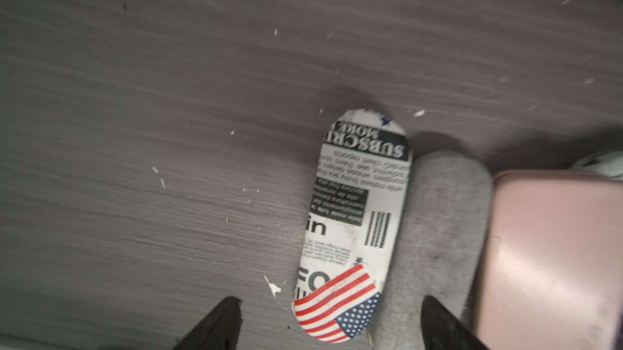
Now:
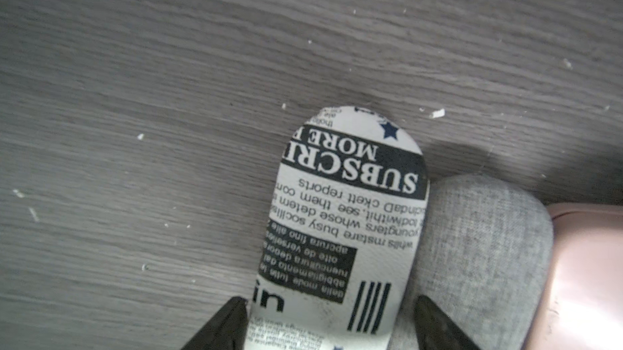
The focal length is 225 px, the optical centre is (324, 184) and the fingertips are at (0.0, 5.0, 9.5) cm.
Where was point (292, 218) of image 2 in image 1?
[330, 174]
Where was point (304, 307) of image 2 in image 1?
[338, 230]
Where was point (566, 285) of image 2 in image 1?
[504, 219]
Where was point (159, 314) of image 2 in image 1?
[235, 253]
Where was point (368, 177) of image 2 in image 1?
[374, 147]
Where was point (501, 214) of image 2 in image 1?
[459, 173]
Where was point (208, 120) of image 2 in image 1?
[274, 121]
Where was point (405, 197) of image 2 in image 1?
[396, 159]
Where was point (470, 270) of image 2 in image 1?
[442, 208]
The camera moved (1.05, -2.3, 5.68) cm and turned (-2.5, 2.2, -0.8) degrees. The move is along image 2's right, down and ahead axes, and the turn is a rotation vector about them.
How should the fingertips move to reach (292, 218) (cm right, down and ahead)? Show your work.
Match in image 1: (330, 174)
Lens distortion: small
With the camera's turn undone = (330, 174) rotated by (2.5, -2.2, 0.8) degrees = (322, 164)
Disparity in y = 164 − 218 = -54 px
Pixels from centre = 164 − 184 = -20 px
Depth = (focal length × move down − pixels from centre × move ahead) ÷ disparity = (225 × (-2.3) − (-20) × 5.68) ÷ (-54) = (-517.5 − (-113.6)) ÷ (-54) = -403.9 ÷ (-54) = 7.5 cm
Right of the camera = (x − centre x) × depth ÷ focal length = (292 − 324) × 7.5 ÷ 225 = -1.1 cm
Down from the camera = (y − centre y) × depth ÷ focal length = (218 − 184) × 7.5 ÷ 225 = 1.1 cm
Offset = (right, down, depth) − fingertips = (-1.1, 1.1, 7.5) − (0.0, 5.0, 9.5) = (-1.1, -3.9, -2.0) cm
Is that point where the fingertips would close? no
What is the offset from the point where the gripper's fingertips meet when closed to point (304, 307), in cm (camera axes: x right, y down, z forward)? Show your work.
Match in image 1: (338, 230)
Lens distortion: small
With the camera's turn undone = (338, 230) rotated by (2.5, -2.2, 0.8) degrees = (329, 220)
Disparity in y = 220 − 307 = -87 px
Pixels from centre = 220 − 184 = 36 px
Depth = (focal length × move down − pixels from centre × move ahead) ÷ disparity = (225 × (-2.3) − 36 × 5.68) ÷ (-87) = (-517.5 − 204.48) ÷ (-87) = -721.98 ÷ (-87) = 8.3 cm
Right of the camera ≈ -0.7 cm
Down from the camera ≈ 4.3 cm
Offset = (right, down, depth) − fingertips = (-0.7, 4.3, 8.3) − (0.0, 5.0, 9.5) = (-0.7, -0.7, -1.2) cm
Is that point where the fingertips would close? maybe
